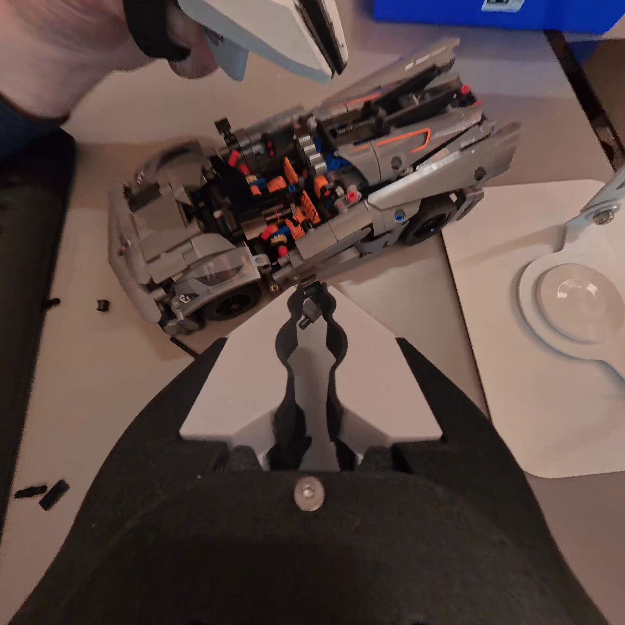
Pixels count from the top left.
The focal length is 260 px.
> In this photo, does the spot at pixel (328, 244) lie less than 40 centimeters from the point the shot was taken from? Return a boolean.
true
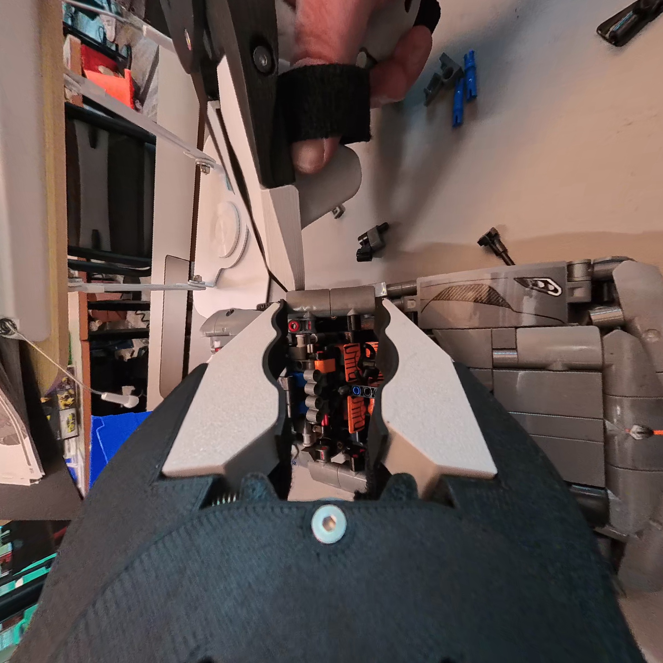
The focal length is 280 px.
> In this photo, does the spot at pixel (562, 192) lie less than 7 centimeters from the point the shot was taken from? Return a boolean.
false
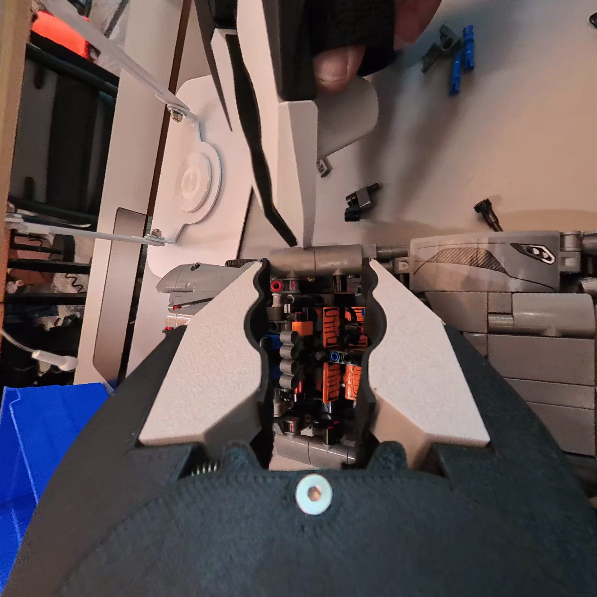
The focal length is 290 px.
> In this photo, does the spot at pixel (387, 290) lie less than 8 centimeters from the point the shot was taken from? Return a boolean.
false
